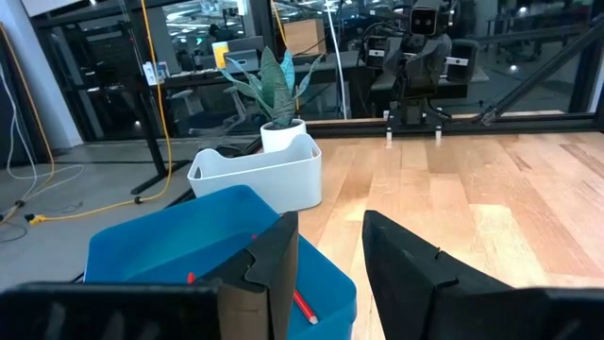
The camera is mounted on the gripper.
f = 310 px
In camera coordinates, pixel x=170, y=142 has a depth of 3.6 m.
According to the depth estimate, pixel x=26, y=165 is 3.9 m from the camera.
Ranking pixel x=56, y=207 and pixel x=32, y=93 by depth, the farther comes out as pixel x=32, y=93.
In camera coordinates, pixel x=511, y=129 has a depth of 0.6 m.
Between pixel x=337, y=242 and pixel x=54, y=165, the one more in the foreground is pixel x=337, y=242.
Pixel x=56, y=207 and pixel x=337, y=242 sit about 3.2 m from each other.
